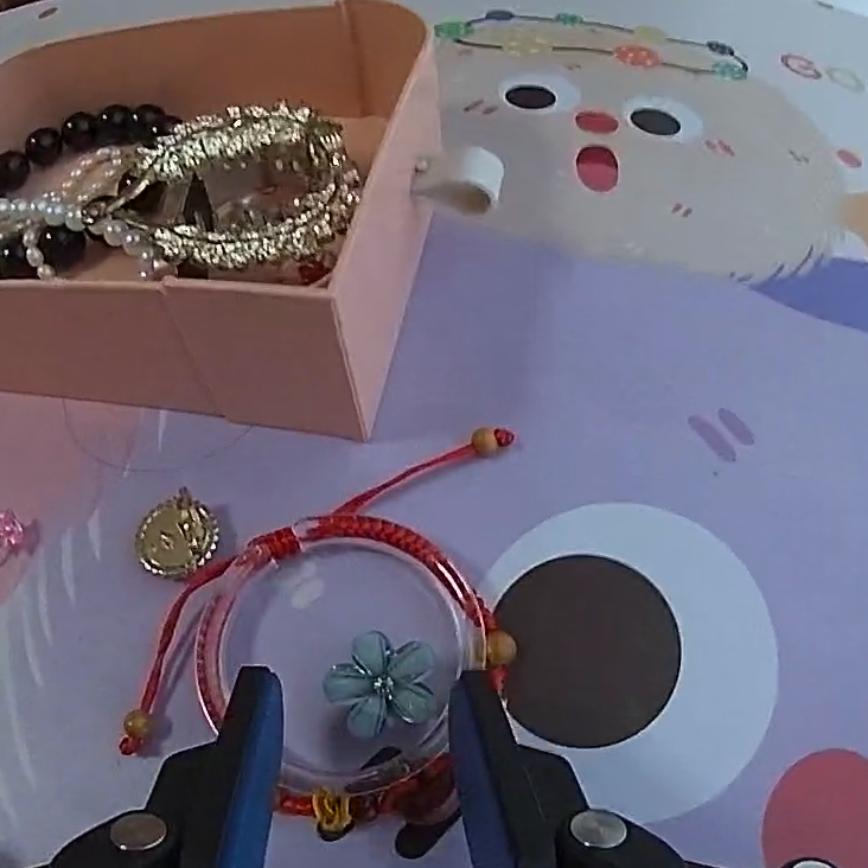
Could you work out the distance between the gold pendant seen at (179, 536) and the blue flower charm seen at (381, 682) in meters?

0.056 m

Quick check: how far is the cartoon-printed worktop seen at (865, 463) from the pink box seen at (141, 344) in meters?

0.176 m

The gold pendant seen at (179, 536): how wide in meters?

0.021 m

